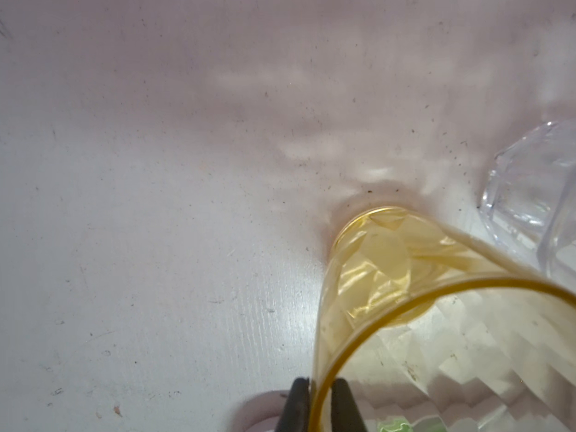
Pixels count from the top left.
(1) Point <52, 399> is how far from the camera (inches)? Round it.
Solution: ~8in.
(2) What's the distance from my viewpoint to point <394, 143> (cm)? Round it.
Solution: ~14cm.
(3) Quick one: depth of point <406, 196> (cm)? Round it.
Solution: ~15cm.
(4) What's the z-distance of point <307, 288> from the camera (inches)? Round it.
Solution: ~6in.
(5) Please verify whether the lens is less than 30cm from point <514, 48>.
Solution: Yes.
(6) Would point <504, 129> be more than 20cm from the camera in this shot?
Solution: No.
